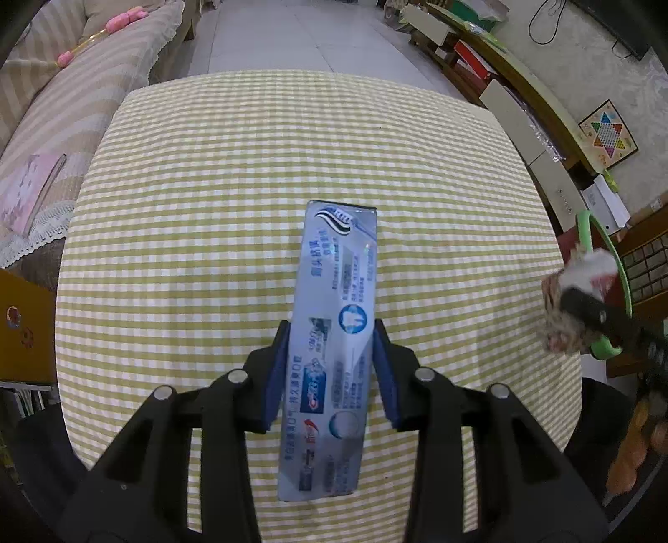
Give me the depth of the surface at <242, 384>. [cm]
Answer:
7.0 centimeters or so.
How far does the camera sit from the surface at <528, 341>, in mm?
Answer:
I'd say 179 millimeters.
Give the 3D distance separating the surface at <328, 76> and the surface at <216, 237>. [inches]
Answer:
approx 9.0 inches
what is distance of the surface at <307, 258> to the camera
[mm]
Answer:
About 110 millimeters from the camera.
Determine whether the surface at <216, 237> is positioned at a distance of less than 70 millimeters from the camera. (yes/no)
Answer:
no
